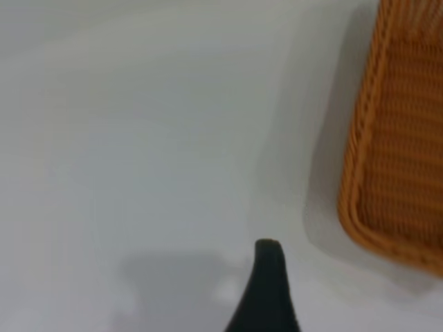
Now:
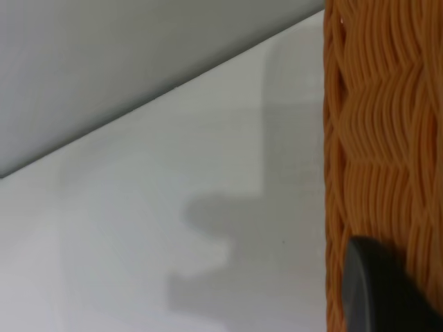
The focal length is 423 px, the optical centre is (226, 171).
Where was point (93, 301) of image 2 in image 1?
[176, 67]
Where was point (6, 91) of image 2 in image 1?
out of view
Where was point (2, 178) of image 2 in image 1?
out of view
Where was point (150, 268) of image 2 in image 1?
[220, 64]
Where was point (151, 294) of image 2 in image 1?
[214, 79]
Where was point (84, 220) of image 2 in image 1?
[190, 18]
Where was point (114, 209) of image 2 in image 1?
[212, 20]
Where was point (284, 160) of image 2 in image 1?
[332, 38]
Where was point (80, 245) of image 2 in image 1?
[181, 32]
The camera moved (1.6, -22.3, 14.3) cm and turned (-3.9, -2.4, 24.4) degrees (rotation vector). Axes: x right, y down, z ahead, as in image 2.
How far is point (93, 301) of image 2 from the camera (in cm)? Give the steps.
Same point in image 1: (176, 67)
Lens distortion: small
Corrected for the turn = (176, 67) rotated by (3.9, 2.4, -24.4) degrees = (148, 64)
Disparity in y = 64 - 301 = -237 px
Pixels from centre = 64 - 171 = -107 px
Depth = (focal length * move down - pixels from centre * move ahead) / disparity = (423 * (-22.3) - (-107) * 14.3) / (-237) = (-9432.9 - (-1530.1)) / (-237) = -7902.8 / (-237) = 33.3 cm
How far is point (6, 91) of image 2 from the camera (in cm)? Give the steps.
Same point in image 1: out of view, so can't triangulate
Depth by eye ≈ 29.3 cm
